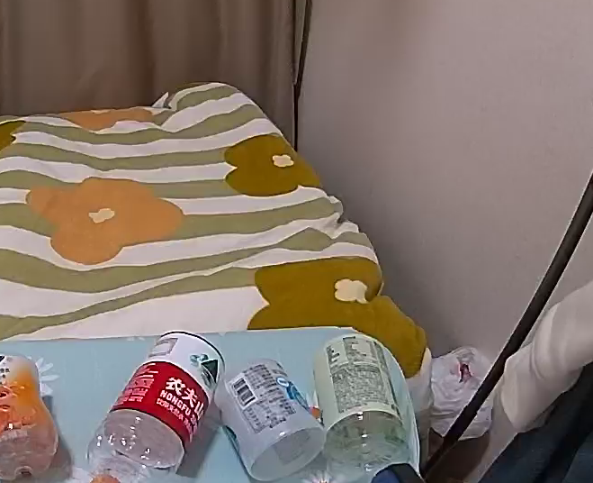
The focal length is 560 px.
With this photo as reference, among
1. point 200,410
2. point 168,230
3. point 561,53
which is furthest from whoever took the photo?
point 168,230

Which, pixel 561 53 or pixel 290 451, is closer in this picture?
pixel 290 451

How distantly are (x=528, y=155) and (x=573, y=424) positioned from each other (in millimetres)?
567

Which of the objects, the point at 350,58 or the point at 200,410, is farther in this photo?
the point at 350,58

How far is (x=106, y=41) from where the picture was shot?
1467 mm

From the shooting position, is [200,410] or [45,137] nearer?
[200,410]

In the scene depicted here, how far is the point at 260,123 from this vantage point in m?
1.34

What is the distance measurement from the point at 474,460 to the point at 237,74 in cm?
125.2

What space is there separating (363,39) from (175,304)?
822mm

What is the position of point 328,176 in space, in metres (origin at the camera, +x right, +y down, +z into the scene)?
(0.091, -0.175, 1.493)

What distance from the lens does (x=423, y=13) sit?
0.98 metres

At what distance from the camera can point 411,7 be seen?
1016 millimetres

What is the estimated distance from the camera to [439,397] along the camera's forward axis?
2.827ft

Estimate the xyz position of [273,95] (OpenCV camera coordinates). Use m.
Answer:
(-0.054, -0.436, 1.637)

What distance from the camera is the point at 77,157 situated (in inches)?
45.54

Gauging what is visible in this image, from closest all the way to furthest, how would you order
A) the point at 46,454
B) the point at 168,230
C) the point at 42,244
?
the point at 46,454 < the point at 42,244 < the point at 168,230

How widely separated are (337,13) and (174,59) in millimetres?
562

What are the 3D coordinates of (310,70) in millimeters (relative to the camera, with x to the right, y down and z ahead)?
(60, -480, 1526)

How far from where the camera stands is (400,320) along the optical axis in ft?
2.29

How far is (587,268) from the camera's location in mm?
685

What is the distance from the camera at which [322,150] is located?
1.52 m

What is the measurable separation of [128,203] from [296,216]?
1.067 feet

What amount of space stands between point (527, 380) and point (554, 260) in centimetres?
24.4
